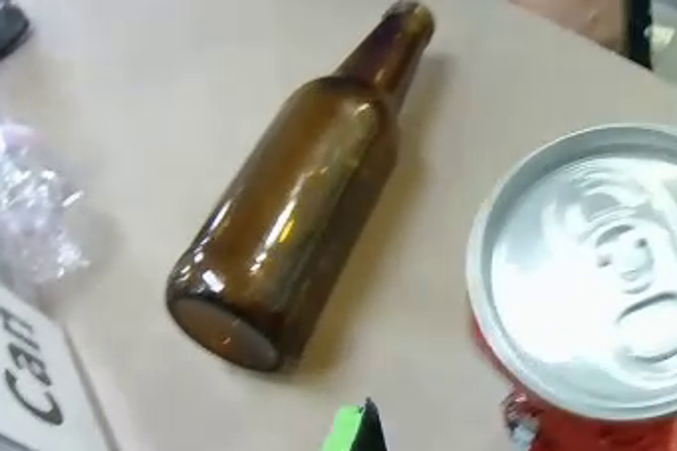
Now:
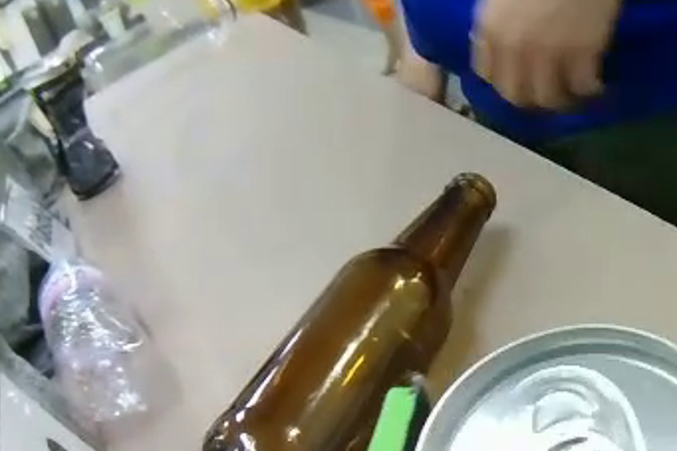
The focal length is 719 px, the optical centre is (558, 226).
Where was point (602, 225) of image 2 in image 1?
[540, 52]
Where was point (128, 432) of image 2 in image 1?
[73, 290]
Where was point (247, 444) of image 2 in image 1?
[211, 280]
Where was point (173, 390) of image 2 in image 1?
[113, 242]
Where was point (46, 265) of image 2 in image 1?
out of view
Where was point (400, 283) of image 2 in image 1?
[347, 110]
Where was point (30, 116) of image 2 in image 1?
out of view
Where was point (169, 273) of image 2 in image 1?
[95, 124]
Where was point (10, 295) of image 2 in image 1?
out of view
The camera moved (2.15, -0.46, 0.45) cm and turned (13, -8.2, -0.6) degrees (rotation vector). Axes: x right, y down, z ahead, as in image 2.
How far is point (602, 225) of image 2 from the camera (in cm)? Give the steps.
Same point in image 1: (540, 52)
Lens distortion: small
Corrected for the turn = (540, 52) rotated by (-13, 8.2, 0.6) degrees = (644, 218)
Parallax in x = 644 − 602 = 42 px
Pixels from centre = 644 − 558 = 86 px
Depth = (focal length × move right − pixels from centre × move ahead) / parallax = (719 × 2.15 − 86 × 0.45) / 42 = (1545.85 − 38.7) / 42 = 1507.15 / 42 = 35.9 cm
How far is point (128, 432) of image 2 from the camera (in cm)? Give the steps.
Same point in image 1: (73, 290)
Lens distortion: too large to triangulate
Depth by eye ≈ 31.3 cm
